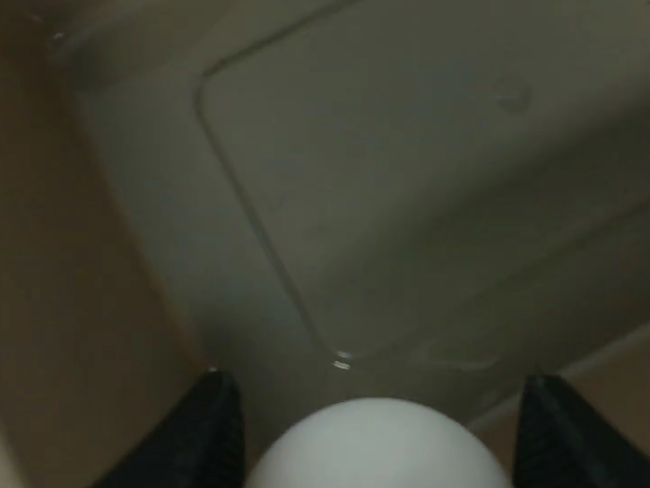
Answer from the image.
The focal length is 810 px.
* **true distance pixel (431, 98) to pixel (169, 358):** 0.108 meters
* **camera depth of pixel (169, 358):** 0.221 meters
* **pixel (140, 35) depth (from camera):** 0.246 meters
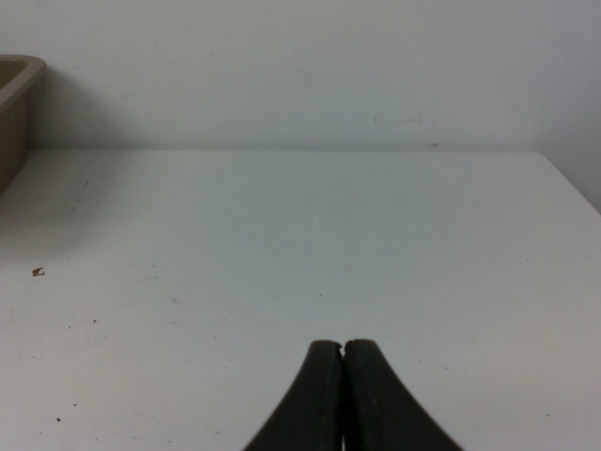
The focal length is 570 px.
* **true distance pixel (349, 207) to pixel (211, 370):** 0.209 meters
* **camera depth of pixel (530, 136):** 0.581 meters
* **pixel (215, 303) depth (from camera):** 0.376 meters
